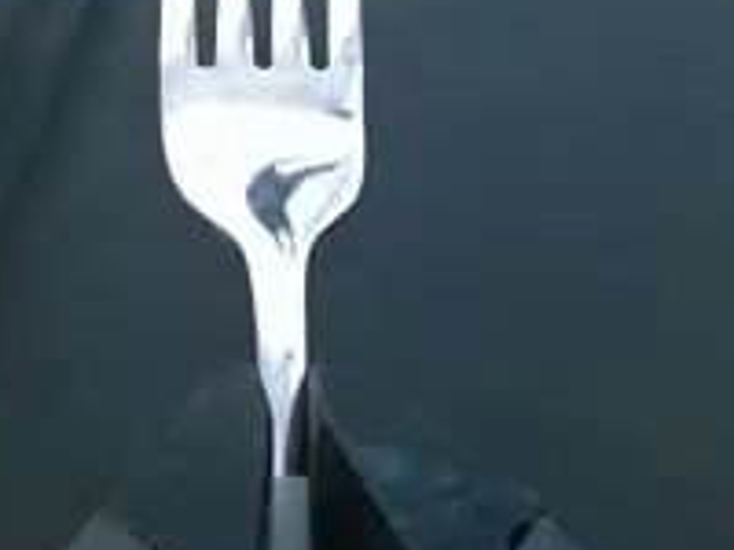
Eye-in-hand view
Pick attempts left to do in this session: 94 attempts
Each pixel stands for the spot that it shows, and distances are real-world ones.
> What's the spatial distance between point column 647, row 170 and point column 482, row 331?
3.4 centimeters
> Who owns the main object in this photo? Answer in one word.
Unknown
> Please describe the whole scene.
A shiny fork points upward against a plain, dark blue-grey background, with the tips of its tines out of frame. Dark and see-through shapes, probably parts of a gripper, show along the bottom edge around its handle.
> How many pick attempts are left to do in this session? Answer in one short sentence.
There are 94 attempts left.
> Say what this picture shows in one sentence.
The picture shows a close view of a silver fork in front of a dark blue-grey surface.
